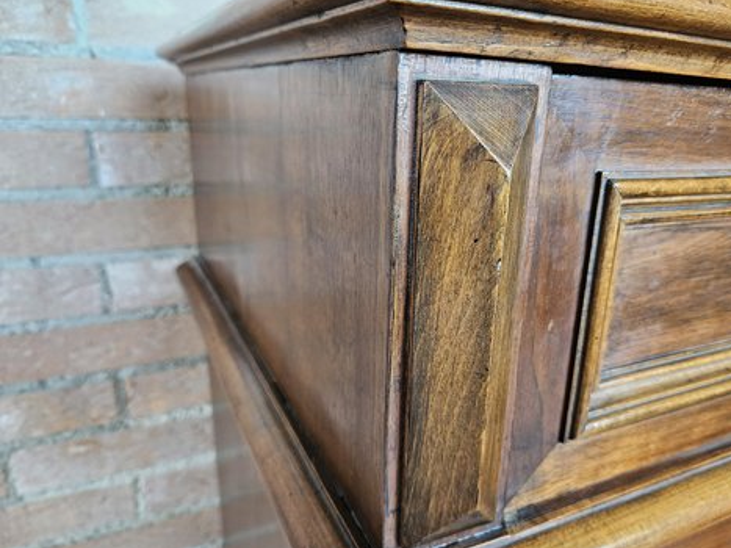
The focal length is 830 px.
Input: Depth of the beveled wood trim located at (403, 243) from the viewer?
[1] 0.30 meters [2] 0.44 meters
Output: [1] 0.30 meters
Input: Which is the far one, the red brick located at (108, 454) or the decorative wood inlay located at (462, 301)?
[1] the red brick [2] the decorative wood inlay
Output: [1] the red brick
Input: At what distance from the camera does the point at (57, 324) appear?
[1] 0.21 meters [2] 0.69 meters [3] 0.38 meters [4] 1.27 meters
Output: [2] 0.69 meters
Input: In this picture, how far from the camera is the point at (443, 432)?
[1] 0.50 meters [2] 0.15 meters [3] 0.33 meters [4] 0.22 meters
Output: [3] 0.33 meters
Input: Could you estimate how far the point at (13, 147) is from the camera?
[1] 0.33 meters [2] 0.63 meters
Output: [2] 0.63 meters
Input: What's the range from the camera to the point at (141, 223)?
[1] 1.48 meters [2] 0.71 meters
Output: [2] 0.71 meters
